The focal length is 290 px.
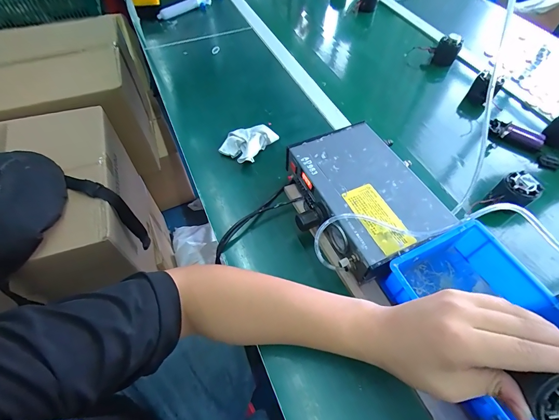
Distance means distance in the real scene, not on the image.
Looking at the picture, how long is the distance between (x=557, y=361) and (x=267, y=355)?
0.265 m

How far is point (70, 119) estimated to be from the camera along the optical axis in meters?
0.710

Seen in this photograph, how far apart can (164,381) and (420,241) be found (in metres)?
0.434

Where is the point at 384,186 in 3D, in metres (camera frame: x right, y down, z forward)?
(0.156, -0.035, 0.433)

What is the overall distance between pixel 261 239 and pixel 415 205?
0.771ft

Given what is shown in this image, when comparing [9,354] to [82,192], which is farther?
[82,192]

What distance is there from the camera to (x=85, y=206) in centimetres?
58.3

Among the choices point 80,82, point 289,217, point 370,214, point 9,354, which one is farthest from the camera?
point 80,82

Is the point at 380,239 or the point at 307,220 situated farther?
the point at 307,220

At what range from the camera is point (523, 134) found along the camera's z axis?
562mm

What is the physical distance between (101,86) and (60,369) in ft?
2.938

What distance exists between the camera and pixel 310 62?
4.518ft

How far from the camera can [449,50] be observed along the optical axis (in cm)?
70.3

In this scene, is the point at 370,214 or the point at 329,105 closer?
the point at 370,214

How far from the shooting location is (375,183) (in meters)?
0.438

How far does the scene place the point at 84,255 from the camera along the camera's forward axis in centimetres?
54.4

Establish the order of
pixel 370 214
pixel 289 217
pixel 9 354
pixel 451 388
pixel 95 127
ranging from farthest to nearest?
1. pixel 95 127
2. pixel 289 217
3. pixel 370 214
4. pixel 451 388
5. pixel 9 354

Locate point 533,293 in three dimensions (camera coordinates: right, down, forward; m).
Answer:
(0.304, 0.100, 0.349)

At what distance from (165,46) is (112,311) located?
2.325 ft

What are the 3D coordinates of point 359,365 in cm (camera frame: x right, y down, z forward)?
(9.7, 18.8, 35.3)

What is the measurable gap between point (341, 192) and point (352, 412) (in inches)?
10.85

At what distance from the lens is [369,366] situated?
1.157 feet

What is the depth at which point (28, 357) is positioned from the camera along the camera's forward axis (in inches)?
8.75
